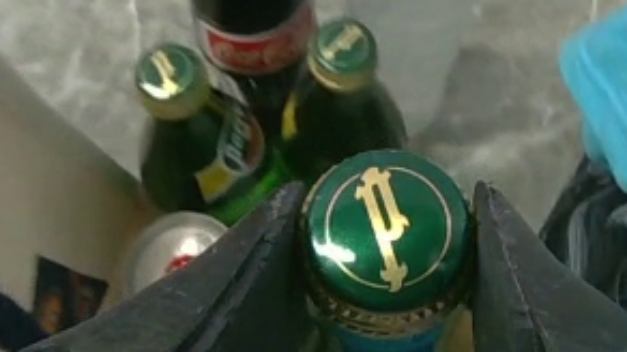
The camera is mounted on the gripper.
[request] By the rule that equal-sized things look smaller with distance, which of two equal-sized objects at these positions would seem largest, the green cap located at x=389, y=230 or the green bottle located at x=209, y=159?
[reply] The green cap.
[request] If a bug swapped left and right in a detector, which object would it wrongly call the right one, the green bottle located at x=209, y=159 or the green cap located at x=389, y=230?
[reply] The green bottle.
[request] If the green bottle located at x=209, y=159 got shoved away from the green cap located at x=389, y=230, would it move to the right from the camera's view?
[reply] No.
[request] Which of the green cap located at x=389, y=230 or the green bottle located at x=209, y=159 could the wrist camera touch with a longer straight move?
[reply] The green bottle.
